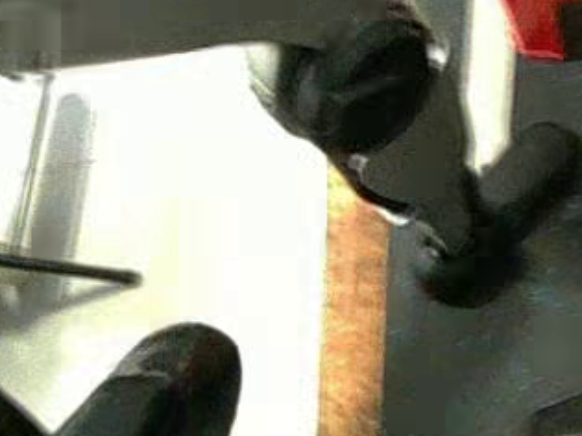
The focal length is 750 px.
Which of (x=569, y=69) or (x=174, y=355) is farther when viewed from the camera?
(x=569, y=69)

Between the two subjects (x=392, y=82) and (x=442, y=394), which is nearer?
(x=392, y=82)

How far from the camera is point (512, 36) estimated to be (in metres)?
0.702

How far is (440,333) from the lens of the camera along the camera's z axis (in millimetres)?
726

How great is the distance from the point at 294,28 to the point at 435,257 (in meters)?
0.463

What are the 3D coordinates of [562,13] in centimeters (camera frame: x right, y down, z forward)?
(26.3, -19.7, 68.9)

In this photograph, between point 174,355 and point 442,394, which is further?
point 442,394

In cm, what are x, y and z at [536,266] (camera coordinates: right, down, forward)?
(22.8, 4.5, 67.9)

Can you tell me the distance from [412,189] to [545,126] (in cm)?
27.9

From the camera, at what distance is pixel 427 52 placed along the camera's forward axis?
358mm

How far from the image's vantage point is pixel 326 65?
1.090 ft

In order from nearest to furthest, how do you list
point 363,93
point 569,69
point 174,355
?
point 174,355 < point 363,93 < point 569,69

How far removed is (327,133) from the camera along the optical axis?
35.7 cm

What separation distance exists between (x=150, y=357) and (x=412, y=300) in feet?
2.215

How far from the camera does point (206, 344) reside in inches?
3.87

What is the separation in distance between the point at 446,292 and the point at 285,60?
1.439ft

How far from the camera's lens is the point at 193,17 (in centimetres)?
25.0

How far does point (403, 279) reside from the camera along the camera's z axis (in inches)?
29.83

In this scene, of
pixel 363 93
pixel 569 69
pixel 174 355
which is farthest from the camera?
pixel 569 69

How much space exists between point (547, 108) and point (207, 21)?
51.4 cm

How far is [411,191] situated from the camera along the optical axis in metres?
0.452

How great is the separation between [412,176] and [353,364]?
41.0cm

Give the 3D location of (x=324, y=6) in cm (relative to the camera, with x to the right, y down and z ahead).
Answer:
(1.4, -8.7, 30.3)
